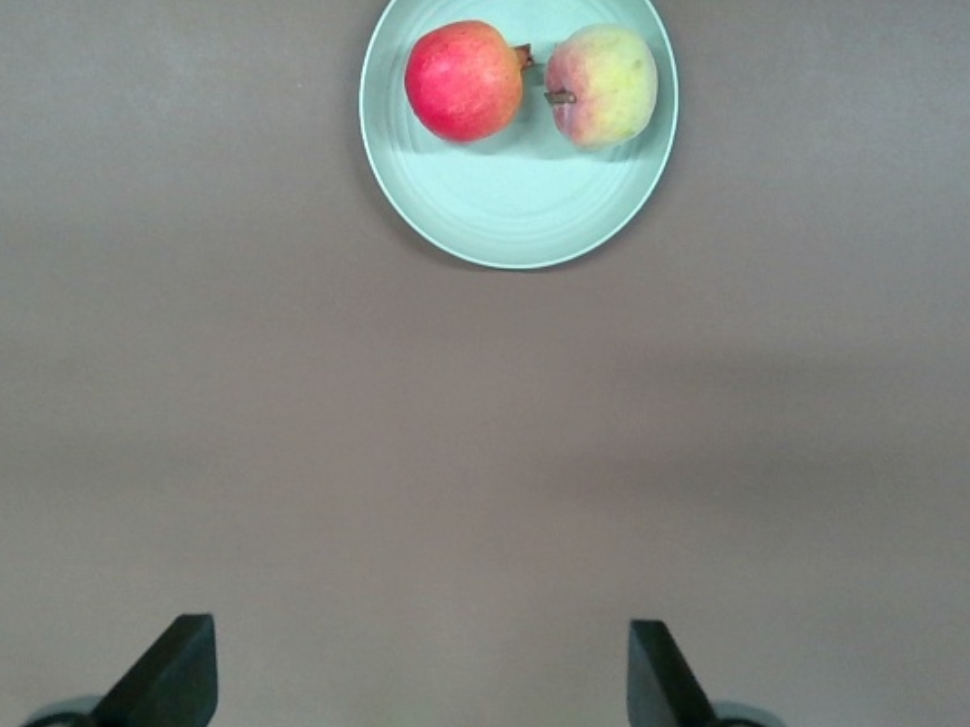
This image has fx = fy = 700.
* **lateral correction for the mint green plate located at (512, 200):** Right
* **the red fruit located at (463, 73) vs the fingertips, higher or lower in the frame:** Higher
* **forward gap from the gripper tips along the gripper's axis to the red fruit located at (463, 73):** 307 millimeters
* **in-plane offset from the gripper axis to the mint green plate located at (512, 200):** Right: 43 millimeters and up: 152 millimeters
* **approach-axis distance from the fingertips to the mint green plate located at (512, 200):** 385 millimeters
